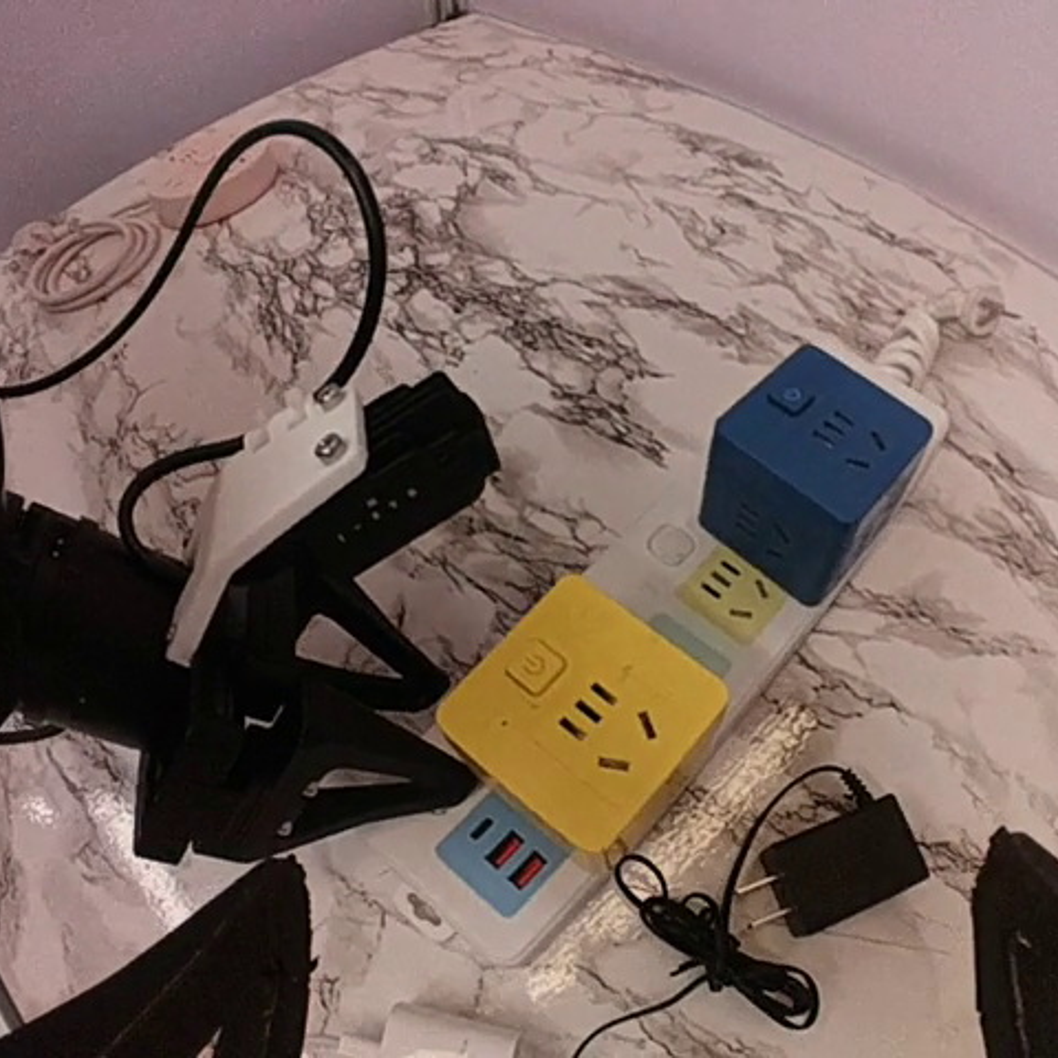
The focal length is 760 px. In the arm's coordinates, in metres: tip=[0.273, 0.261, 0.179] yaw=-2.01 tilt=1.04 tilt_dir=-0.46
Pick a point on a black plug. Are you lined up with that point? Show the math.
Black plug: pixel (832, 871)
Spot straight below the gripper: (613, 950)
Error right in the picture ≈ 0.076 m
Error up in the picture ≈ 0.025 m
Picture right, in the arm's axes = (cos(yaw), sin(yaw)) = (cos(-2.01), sin(-2.01)) = (-0.425, -0.905)
Picture up, in the arm's axes = (-sin(yaw), cos(yaw)) = (0.905, -0.425)
Move = error right × picture right + error up × picture up = 0.076 × (-0.425, -0.905) + 0.025 × (0.905, -0.425) = (-0.010, -0.079) m
Goal = tip + move = (0.273, 0.261) + (-0.010, -0.079) = (0.263, 0.182) m
Length of the move = √((-0.010)² + (-0.079)²) = 0.080 m
Lined up (within 0.02 m)? 0.080 ≥ 0.02, so no
